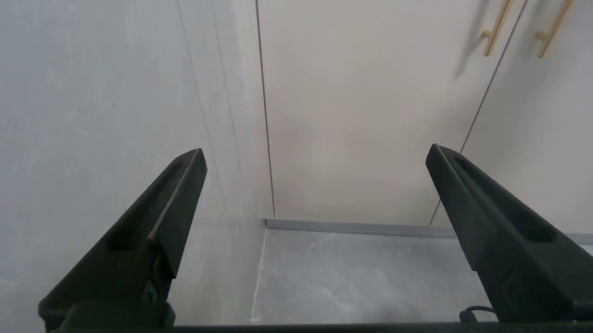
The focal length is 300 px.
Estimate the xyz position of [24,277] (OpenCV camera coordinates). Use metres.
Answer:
(-0.144, 0.058, 0.160)

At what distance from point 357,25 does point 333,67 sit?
0.082 m

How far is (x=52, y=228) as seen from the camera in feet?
0.577

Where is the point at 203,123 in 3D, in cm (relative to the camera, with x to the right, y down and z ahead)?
(-12.1, -6.1, 39.9)

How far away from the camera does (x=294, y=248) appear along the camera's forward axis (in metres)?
0.871

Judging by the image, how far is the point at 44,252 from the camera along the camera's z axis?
0.171m

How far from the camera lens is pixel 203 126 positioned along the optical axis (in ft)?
1.311

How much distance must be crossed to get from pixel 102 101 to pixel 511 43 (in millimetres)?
624

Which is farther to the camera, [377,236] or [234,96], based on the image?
[377,236]

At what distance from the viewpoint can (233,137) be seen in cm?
54.5

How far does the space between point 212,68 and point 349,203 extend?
518 mm

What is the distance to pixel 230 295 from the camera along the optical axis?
0.547 m

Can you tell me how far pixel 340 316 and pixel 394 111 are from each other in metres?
0.502

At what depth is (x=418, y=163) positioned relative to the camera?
0.703m

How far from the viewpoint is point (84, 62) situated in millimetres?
196

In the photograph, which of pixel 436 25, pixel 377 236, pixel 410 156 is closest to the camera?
pixel 436 25

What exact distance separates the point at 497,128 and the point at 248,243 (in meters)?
0.593

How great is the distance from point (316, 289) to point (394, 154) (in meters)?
0.396

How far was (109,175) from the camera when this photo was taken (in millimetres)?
223

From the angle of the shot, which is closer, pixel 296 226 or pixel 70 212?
pixel 70 212

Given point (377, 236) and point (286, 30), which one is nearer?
point (286, 30)

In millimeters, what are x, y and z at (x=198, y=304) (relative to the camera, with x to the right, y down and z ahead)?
(-127, 179, 398)

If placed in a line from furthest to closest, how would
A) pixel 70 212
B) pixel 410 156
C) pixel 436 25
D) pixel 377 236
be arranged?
pixel 377 236, pixel 410 156, pixel 436 25, pixel 70 212
